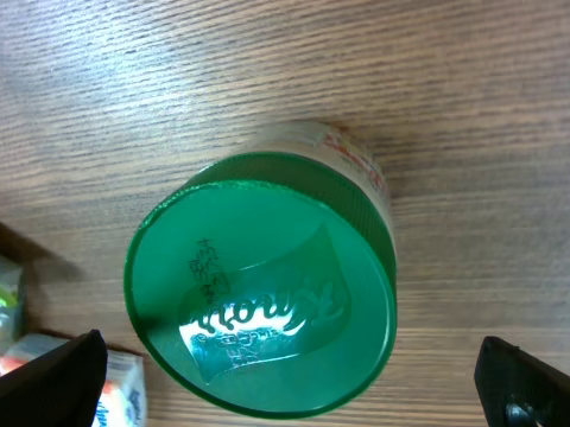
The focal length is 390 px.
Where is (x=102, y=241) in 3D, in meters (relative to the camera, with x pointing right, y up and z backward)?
(-0.093, -0.014, -0.198)

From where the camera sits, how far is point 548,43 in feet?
0.425

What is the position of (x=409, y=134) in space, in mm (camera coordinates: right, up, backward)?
(48, 31, -149)

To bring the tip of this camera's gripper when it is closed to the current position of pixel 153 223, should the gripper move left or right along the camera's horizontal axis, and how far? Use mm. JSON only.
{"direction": "left", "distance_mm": 32}

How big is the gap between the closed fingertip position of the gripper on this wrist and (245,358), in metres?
0.012

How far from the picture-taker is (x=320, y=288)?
8.8cm

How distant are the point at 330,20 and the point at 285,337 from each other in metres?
0.113

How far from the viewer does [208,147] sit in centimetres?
16.8

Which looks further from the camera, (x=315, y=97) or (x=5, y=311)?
(x=5, y=311)

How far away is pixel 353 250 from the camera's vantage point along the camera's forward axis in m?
0.084

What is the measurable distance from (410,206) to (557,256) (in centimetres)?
6.2

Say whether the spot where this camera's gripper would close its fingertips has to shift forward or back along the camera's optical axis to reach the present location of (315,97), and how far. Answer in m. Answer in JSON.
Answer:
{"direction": "forward", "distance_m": 0.057}

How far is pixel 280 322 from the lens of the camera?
9.2 cm

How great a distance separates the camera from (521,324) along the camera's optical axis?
0.549 feet

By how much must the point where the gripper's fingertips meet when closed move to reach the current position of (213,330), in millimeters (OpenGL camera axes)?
(-19, 5, -2)

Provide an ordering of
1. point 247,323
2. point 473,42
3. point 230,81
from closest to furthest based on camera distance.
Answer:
point 247,323 → point 473,42 → point 230,81

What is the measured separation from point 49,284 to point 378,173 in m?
0.190

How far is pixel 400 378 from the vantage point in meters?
0.190

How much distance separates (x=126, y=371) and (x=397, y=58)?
20.4 centimetres

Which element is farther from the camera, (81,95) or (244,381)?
(81,95)

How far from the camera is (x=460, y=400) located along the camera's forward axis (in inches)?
7.39

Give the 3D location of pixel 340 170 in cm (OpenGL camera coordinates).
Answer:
(1.5, 1.2, -10.5)

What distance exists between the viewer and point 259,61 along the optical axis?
0.497ft

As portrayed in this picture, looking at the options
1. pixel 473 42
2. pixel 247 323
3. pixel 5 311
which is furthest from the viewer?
pixel 5 311

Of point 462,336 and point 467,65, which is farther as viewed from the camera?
point 462,336

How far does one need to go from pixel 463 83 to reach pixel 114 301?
19.9cm
